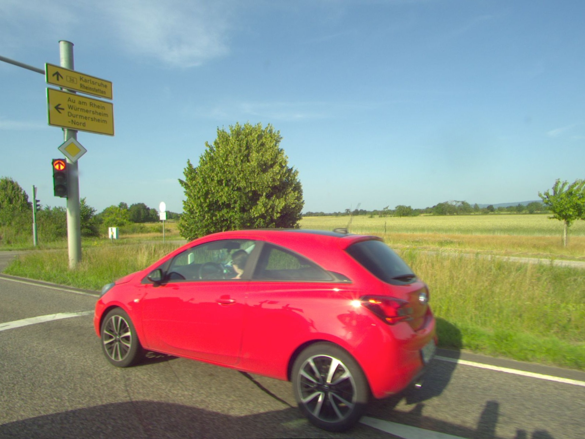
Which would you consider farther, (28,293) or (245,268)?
(28,293)

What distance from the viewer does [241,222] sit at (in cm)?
1868

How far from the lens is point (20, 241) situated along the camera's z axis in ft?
88.4

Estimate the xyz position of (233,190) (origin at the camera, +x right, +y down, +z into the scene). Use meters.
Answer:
(-3.34, -1.56, 20.31)

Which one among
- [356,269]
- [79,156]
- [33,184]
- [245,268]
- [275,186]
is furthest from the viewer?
[33,184]

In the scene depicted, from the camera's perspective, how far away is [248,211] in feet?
63.1

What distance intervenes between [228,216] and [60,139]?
29.0ft

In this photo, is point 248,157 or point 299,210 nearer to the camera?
point 248,157

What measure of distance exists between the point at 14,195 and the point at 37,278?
125 ft

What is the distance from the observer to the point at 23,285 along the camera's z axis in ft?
31.2

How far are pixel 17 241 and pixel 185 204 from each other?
16982mm

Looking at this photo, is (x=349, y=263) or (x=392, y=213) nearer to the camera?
(x=349, y=263)

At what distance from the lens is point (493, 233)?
41232 mm

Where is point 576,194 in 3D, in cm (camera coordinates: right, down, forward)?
(1686, -142, 2102)

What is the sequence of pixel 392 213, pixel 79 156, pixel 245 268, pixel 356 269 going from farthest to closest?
pixel 392 213
pixel 79 156
pixel 245 268
pixel 356 269

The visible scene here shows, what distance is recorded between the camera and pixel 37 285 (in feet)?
31.0

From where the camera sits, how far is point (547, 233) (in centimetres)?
3761

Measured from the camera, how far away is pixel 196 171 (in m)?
20.1

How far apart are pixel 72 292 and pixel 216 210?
11.5 m

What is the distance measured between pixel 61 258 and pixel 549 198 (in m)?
25.7

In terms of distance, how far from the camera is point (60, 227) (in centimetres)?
3024

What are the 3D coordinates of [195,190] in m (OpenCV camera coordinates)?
(-5.03, -1.44, 18.74)

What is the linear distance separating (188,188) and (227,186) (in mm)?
2377
